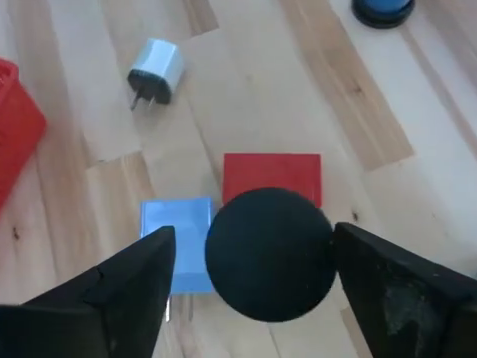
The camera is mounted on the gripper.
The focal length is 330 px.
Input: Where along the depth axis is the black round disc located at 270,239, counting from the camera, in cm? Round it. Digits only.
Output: 11
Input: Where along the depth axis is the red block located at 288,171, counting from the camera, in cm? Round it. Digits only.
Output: 20
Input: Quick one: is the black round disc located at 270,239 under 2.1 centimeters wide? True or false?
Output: False.
